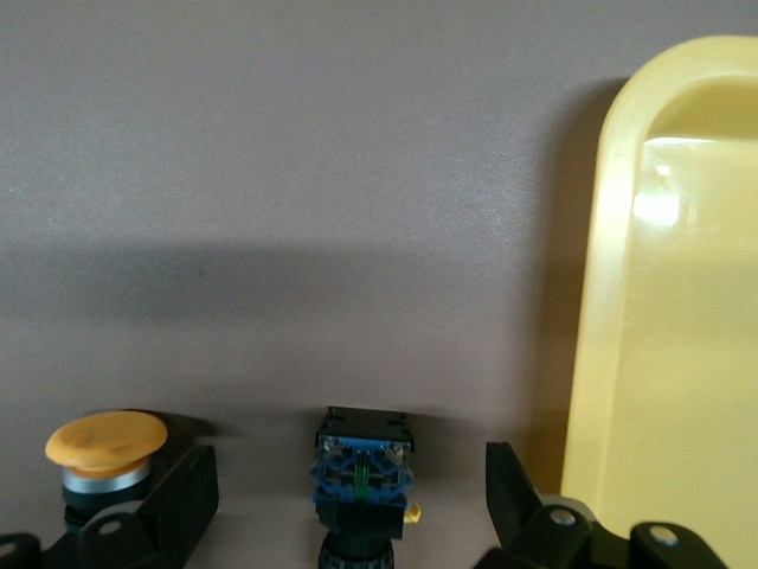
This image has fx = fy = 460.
1. how far the yellow tray at column 662, row 356 from gripper fingers
Use inches. Number only.
5.1
2. Euclidean distance, fingertips → the yellow-capped button at column 104, row 442 (inches)? Number only.
3.5
3. Could you estimate how far the black-blue button at column 361, row 468 is from the camera (inches)? Number only.
6.3
